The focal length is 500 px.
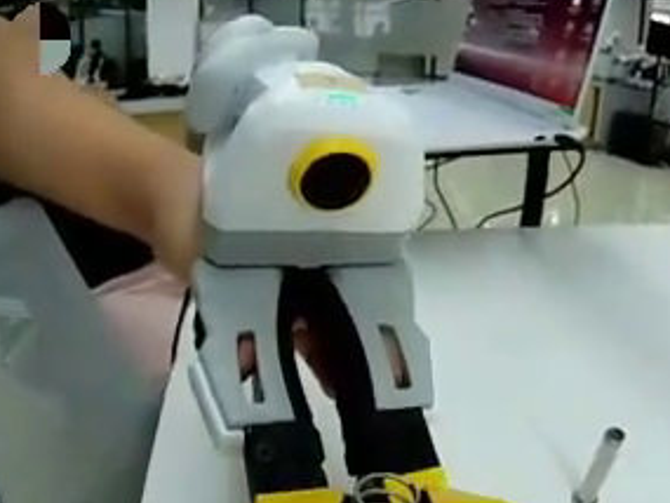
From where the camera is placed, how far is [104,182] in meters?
0.245

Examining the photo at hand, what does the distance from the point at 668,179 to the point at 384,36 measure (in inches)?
135.79

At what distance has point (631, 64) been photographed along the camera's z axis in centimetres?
427.4

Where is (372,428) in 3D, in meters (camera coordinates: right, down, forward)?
(0.012, 0.057, 0.153)

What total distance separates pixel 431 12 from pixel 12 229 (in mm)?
5829

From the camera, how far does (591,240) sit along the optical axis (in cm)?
59.6

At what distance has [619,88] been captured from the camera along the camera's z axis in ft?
13.727

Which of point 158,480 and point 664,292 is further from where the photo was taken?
point 664,292

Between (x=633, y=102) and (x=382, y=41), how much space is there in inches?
112.41

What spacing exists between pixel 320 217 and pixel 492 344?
0.924 ft

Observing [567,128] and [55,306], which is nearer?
[55,306]

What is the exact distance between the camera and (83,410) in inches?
10.30

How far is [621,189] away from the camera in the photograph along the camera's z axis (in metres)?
3.433

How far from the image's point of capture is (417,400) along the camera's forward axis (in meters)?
0.160

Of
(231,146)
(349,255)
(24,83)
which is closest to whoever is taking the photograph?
(231,146)

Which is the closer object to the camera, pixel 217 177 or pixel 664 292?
pixel 217 177

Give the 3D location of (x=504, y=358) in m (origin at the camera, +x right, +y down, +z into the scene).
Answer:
(0.134, 0.085, 0.375)

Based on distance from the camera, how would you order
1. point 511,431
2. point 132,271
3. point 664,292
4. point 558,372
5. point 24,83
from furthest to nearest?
point 132,271
point 664,292
point 558,372
point 511,431
point 24,83

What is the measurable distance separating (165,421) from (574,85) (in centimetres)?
48.8

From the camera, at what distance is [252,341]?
0.165 meters

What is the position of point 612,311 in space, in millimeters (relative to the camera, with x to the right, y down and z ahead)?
(271, 57, 434)

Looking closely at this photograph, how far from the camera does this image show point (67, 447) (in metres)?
0.235

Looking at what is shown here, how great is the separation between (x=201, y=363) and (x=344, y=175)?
0.248 ft
